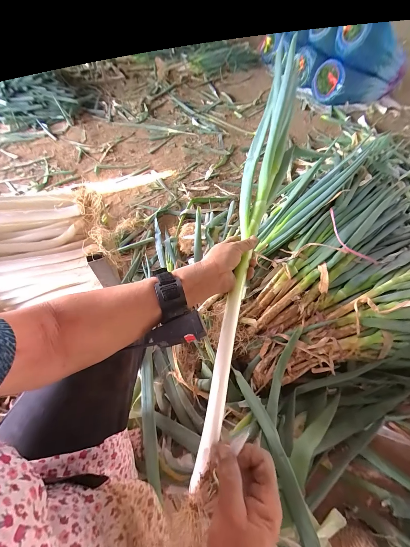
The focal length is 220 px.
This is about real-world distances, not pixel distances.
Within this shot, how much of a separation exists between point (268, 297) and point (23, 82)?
2240 mm

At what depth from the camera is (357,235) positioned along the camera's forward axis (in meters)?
0.760

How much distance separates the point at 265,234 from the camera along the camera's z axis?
2.666ft

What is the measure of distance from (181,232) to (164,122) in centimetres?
117.2

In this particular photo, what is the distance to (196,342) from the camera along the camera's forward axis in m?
0.658

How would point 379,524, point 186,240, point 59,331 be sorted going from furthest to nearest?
point 186,240 > point 379,524 > point 59,331

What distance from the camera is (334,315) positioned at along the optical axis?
670 millimetres

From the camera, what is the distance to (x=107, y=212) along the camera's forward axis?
108.7 cm

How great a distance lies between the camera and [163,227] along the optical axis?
1138mm

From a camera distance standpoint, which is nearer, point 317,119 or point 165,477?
point 165,477

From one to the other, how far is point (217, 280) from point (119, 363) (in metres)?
0.194

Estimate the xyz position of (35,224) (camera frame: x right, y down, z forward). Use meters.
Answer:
(-0.427, -0.125, 0.551)

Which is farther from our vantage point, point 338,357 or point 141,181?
point 141,181

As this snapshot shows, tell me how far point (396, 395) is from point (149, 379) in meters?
0.774

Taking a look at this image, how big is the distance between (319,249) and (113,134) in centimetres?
169.1

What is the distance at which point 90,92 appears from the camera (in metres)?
1.766

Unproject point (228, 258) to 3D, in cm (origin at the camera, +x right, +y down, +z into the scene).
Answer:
(3.5, -2.3, 32.7)

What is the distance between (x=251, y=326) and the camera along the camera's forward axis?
2.102 ft

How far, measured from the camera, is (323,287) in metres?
0.697

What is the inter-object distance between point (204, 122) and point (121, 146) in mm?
728

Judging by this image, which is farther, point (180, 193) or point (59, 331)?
point (180, 193)

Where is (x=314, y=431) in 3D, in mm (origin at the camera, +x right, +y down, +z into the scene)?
(261, 376, 520)

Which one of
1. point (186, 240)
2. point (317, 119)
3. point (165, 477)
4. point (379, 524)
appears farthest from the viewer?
point (317, 119)
